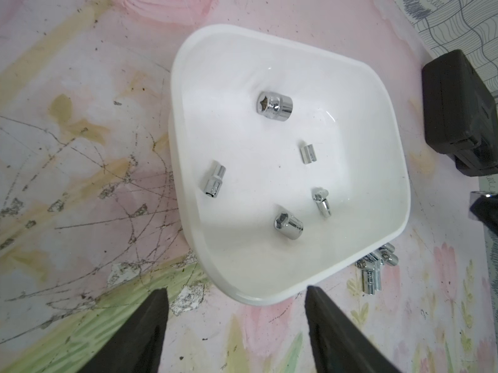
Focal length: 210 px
the box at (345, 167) side relative to gripper (left/right): right
remaining stroke from the gripper tips to the box (centimeters): 18.9
